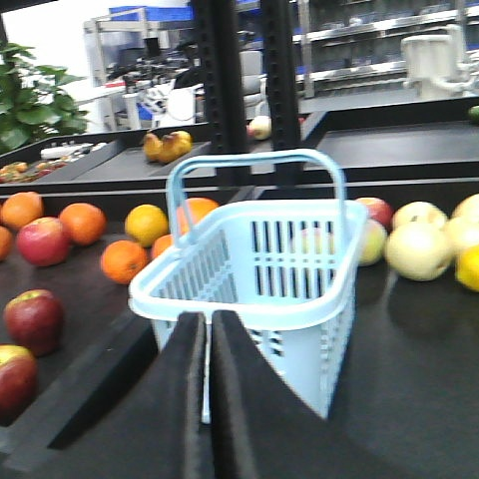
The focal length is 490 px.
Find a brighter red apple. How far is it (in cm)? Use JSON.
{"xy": [43, 239], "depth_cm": 94.1}
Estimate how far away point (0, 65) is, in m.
2.945
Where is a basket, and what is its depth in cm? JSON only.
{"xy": [273, 261], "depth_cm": 66.5}
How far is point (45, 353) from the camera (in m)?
0.665
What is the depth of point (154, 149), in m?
1.702
